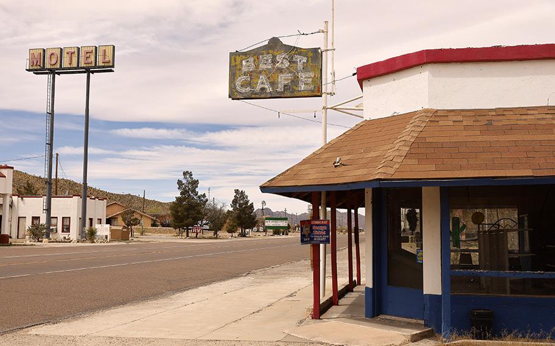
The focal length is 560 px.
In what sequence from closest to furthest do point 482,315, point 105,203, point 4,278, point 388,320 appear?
point 482,315 → point 388,320 → point 4,278 → point 105,203

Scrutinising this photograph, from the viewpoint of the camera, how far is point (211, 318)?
38.8 ft

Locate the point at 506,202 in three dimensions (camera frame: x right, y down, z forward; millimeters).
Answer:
(4116, 532, 10125)

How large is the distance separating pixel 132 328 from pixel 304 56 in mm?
8260

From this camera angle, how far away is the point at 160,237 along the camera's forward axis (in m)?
77.2

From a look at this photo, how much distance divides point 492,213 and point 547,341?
2.33m

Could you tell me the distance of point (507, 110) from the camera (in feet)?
34.9

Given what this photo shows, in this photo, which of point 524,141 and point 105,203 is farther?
point 105,203

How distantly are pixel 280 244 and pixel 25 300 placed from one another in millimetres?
40453

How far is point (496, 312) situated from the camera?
9219 mm

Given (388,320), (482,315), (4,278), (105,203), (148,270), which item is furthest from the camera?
(105,203)

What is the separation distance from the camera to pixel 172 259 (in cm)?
2981

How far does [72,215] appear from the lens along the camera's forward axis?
57.8 metres

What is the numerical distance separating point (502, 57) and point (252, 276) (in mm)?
14034

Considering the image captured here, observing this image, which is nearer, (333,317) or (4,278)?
(333,317)

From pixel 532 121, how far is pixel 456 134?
1.40 meters

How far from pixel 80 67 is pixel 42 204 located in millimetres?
15036

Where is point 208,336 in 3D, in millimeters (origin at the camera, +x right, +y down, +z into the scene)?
(-1198, 2834, 9750)

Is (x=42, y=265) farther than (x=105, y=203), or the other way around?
(x=105, y=203)

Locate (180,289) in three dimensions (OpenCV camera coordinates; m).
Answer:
(-2.99, 3.61, 17.44)

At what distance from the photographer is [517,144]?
951 cm

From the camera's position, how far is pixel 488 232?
1003cm

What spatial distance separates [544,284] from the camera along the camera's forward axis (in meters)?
9.38
